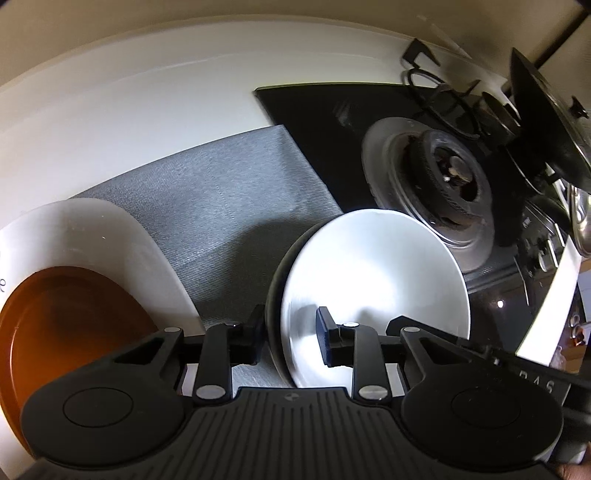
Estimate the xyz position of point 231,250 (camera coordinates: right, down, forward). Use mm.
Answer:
(-43, 1, 184)

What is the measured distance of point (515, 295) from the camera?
27.0 centimetres

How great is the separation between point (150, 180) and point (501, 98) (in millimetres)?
951

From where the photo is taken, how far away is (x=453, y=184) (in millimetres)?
242

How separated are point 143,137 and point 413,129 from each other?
0.30m

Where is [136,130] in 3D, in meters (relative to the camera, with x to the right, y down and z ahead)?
(-0.140, -0.104, 0.199)

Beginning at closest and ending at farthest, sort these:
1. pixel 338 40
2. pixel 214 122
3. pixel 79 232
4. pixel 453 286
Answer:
1. pixel 79 232
2. pixel 453 286
3. pixel 214 122
4. pixel 338 40

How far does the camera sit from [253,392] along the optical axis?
0.06m

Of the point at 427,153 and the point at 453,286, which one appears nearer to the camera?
the point at 453,286

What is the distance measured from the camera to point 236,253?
0.18 meters

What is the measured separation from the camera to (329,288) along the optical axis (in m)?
0.16

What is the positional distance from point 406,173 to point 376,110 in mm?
102

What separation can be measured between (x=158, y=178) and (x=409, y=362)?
0.644 ft

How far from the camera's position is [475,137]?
1.175 feet

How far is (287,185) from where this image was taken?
0.21m

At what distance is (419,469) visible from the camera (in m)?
0.03

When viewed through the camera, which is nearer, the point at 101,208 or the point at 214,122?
the point at 101,208

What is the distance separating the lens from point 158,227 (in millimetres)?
173

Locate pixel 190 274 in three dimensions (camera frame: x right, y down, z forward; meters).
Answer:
(-0.068, 0.017, 0.171)

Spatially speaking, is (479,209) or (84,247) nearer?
(84,247)

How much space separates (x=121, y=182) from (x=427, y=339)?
0.21 meters

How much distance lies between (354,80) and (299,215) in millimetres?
239

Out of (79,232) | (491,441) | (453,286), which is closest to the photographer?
(491,441)
